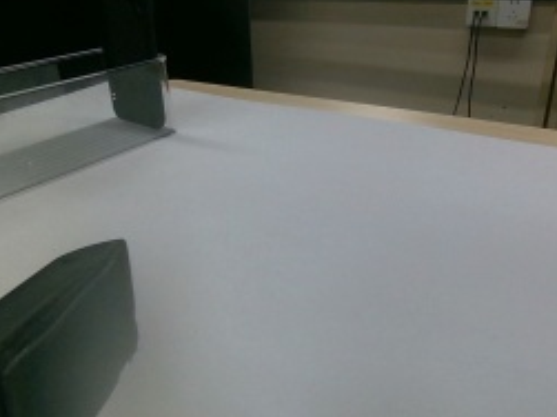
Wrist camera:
[INFO] depth to point (218,180): 0.38 m
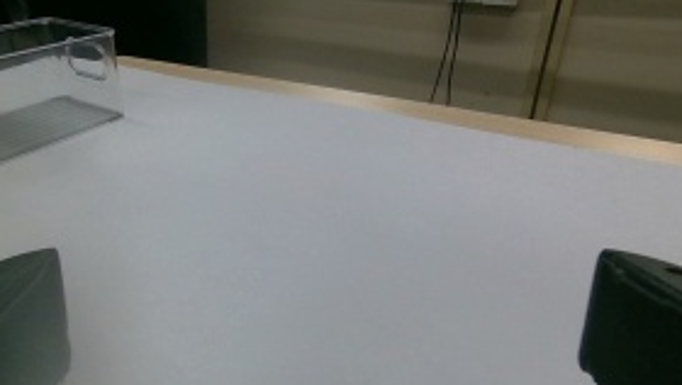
[INFO] depth to point (671,10): 1.35 m
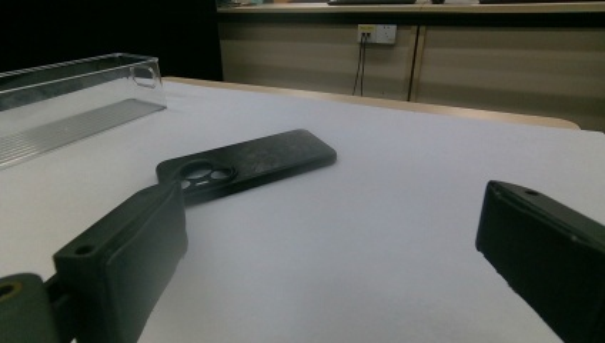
[INFO] depth to point (491,22): 0.95 m
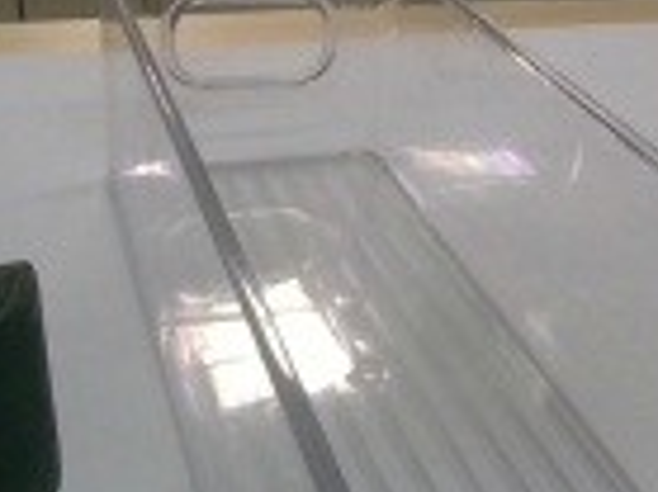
[INFO] depth to point (395,399): 0.25 m
